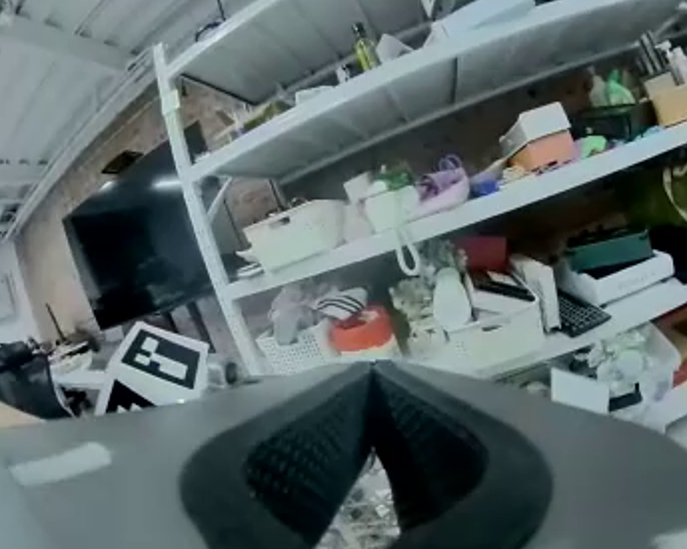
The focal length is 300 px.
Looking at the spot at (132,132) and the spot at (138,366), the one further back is the spot at (132,132).
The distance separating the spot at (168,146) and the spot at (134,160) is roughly fifteen inches.
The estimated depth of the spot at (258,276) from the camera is thirty-six inches.
